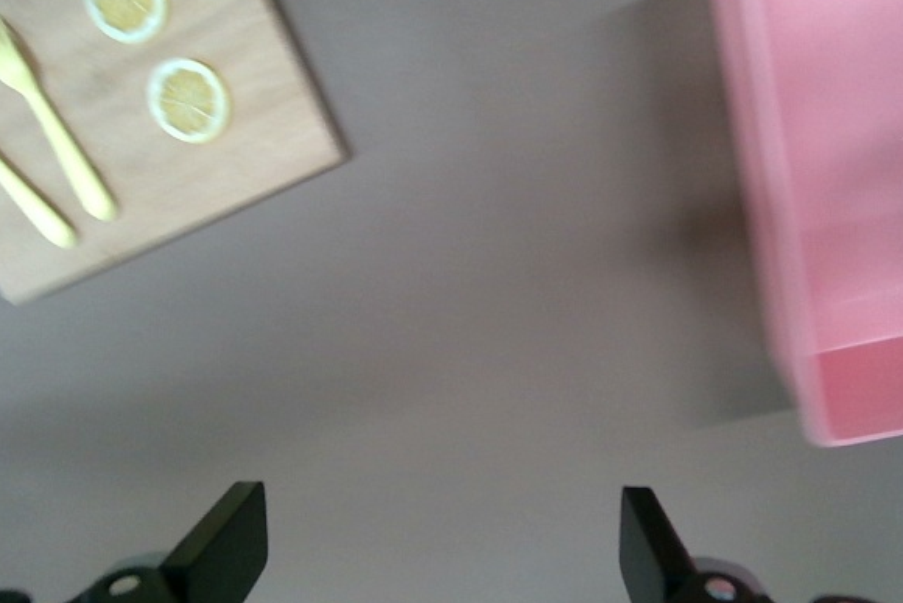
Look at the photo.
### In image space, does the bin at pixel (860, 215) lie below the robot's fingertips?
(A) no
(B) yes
(A)

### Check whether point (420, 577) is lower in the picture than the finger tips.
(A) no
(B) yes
(B)

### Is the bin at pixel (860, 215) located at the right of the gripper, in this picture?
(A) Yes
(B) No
(A)

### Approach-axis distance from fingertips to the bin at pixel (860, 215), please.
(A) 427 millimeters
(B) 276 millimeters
(B)

